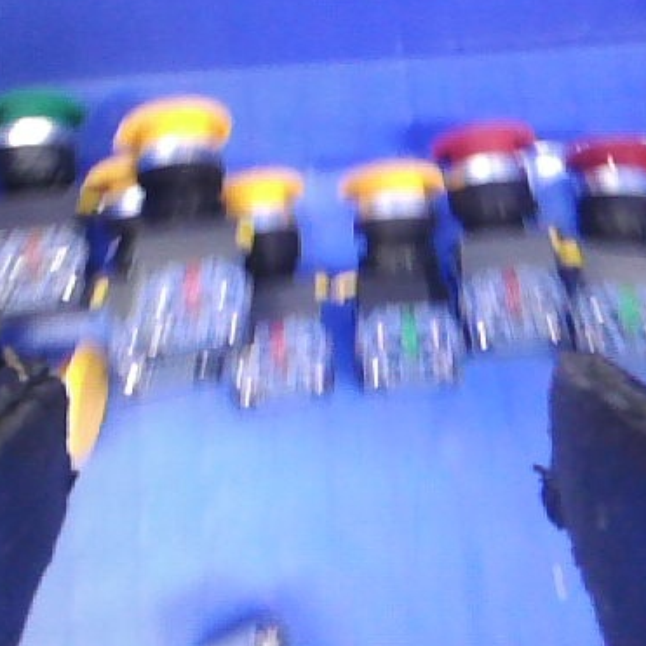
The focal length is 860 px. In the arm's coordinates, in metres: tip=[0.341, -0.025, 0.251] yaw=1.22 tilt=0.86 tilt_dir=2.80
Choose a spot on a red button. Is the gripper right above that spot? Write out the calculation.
Red button: pixel (500, 134)
Spot straight below the gripper: (276, 600)
Offset right in the image ≈ 0.071 m
Offset up in the image ≈ 0.143 m
Image right, in the arm's axes = (cos(yaw), sin(yaw)) = (cos(1.22), sin(1.22)) = (0.344, 0.939)
Image up, in the arm's axes = (-sin(yaw), cos(yaw)) = (-0.939, 0.344)
Move = offset right × image right + offset up × image up = 0.071 × (0.344, 0.939) + 0.143 × (-0.939, 0.344) = (-0.110, 0.116) m
Target = tip + move = (0.341, -0.025) + (-0.110, 0.116) = (0.231, 0.091) m
Distance to move = √((-0.110)² + 0.116²) = 0.160 m
Lined up (within 0.02 m)? 0.160 ≥ 0.02, so no
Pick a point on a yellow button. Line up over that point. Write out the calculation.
Yellow button: pixel (190, 117)
Spot straight below the gripper: (276, 600)
Offset right in the image ≈ -0.033 m
Offset up in the image ≈ 0.132 m
Image right, in the arm's axes = (cos(yaw), sin(yaw)) = (cos(1.22), sin(1.22)) = (0.344, 0.939)
Image up, in the arm's axes = (-sin(yaw), cos(yaw)) = (-0.939, 0.344)
Move = offset right × image right + offset up × image up = -0.033 × (0.344, 0.939) + 0.132 × (-0.939, 0.344) = (-0.135, 0.014) m
Target = tip + move = (0.341, -0.025) + (-0.135, 0.014) = (0.206, -0.011) m
Distance to move = √((-0.135)² + 0.014²) = 0.136 m
Lined up before the move (within 0.02 m)? 0.136 ≥ 0.02, so no
